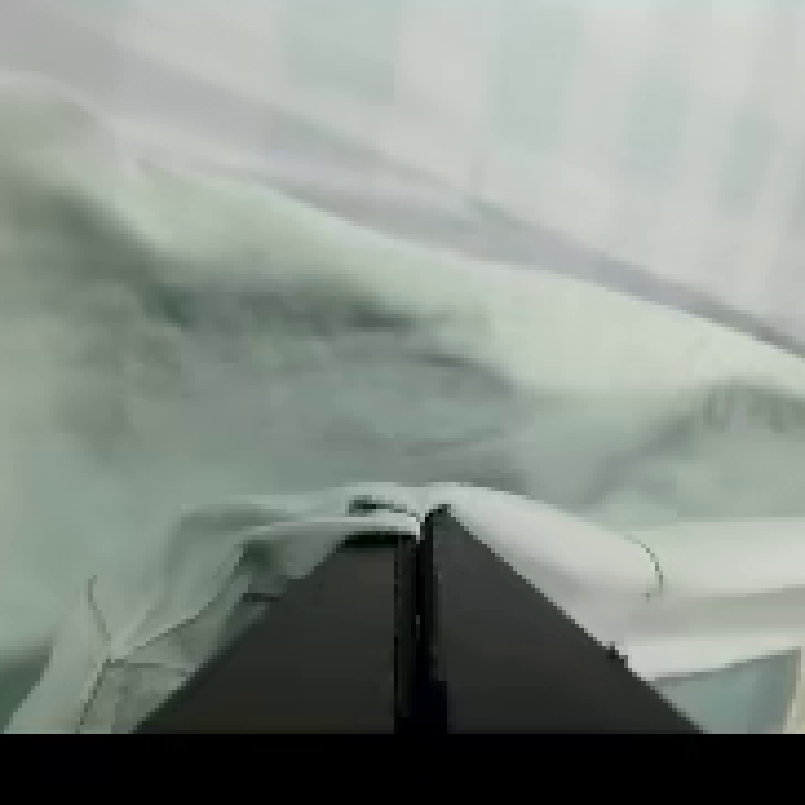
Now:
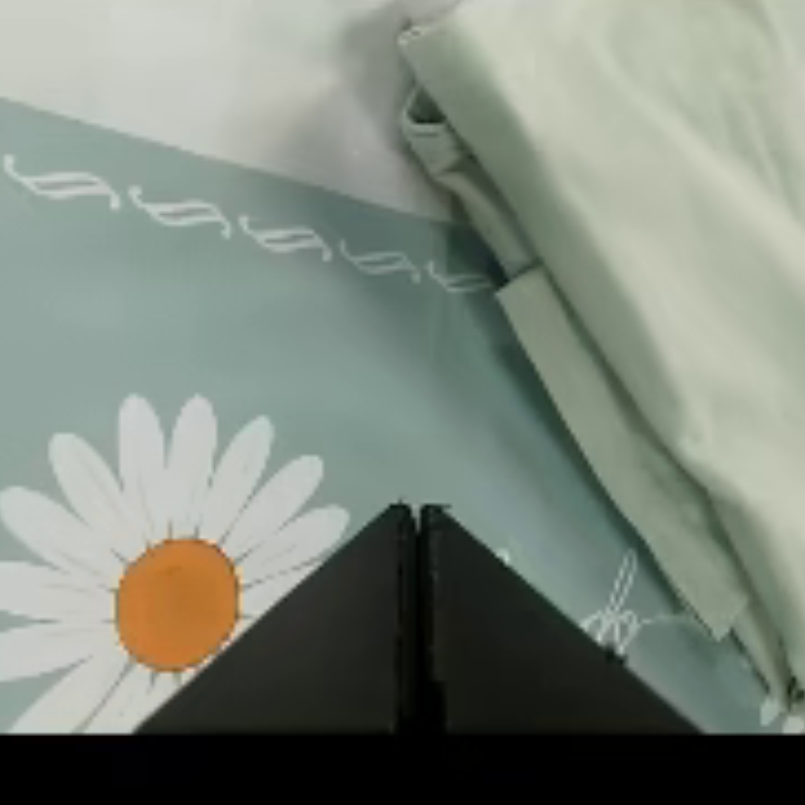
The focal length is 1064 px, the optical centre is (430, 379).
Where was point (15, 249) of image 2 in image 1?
out of view
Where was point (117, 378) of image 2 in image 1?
out of view
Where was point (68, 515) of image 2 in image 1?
out of view
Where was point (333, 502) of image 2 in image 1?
out of view
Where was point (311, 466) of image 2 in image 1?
out of view
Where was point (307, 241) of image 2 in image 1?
out of view
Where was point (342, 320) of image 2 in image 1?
out of view
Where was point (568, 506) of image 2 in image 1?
out of view
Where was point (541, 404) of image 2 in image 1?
out of view
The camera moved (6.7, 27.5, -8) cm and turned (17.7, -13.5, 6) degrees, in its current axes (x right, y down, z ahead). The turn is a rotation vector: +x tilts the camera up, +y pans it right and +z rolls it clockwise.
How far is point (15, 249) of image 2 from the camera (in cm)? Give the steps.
In image 1: out of view, so can't triangulate
Depth by eye ~ 28.3 cm
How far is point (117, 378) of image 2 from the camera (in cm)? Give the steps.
In image 1: out of view, so can't triangulate
Depth by eye ~ 29.8 cm
